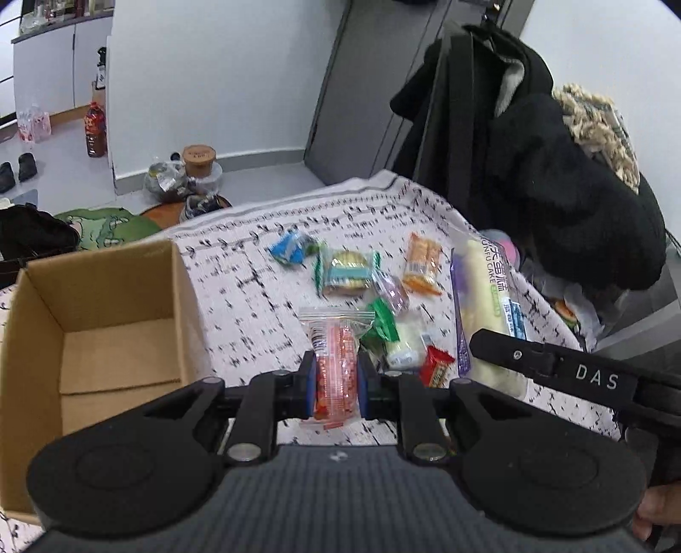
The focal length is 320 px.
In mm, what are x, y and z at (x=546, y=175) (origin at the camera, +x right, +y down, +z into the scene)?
(310, -161, 375)

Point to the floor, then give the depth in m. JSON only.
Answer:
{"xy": [261, 182], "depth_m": 1.333}

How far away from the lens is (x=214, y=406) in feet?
0.264

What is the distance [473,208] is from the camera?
45.4 centimetres

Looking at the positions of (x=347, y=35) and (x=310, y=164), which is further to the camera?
(x=310, y=164)

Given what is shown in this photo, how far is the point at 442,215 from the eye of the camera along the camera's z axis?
46.9cm

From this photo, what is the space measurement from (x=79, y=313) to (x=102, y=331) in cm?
3.2

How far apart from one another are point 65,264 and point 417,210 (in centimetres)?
48.9

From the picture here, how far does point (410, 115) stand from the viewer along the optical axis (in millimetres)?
653

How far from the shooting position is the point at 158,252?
0.730 ft

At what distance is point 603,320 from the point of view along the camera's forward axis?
489 mm

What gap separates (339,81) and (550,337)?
51.15 inches

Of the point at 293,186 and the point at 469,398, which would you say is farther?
the point at 293,186

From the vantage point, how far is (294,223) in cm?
40.8

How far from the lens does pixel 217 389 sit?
0.086 meters

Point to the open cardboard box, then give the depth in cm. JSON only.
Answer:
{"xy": [111, 340], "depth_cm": 24.3}

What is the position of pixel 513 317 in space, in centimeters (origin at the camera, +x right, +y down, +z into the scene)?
(10.8, 2.1, 17.3)

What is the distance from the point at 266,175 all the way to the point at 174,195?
46.9 centimetres

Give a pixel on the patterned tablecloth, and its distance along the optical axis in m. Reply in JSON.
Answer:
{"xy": [256, 306], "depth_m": 0.321}

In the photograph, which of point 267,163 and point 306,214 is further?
point 267,163
